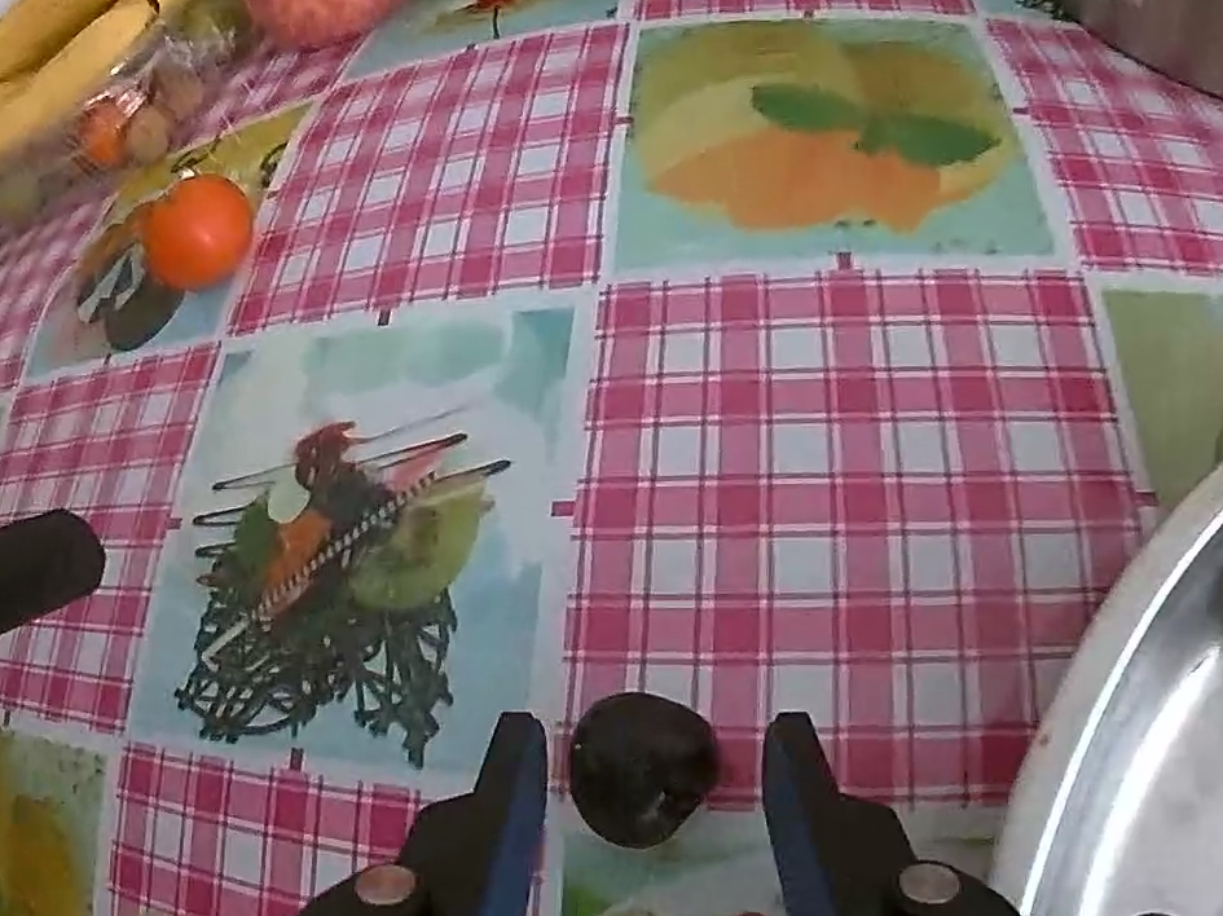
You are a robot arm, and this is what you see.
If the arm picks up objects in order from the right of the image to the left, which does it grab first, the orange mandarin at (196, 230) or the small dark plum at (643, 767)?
the small dark plum
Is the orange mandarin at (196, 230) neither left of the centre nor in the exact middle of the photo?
no
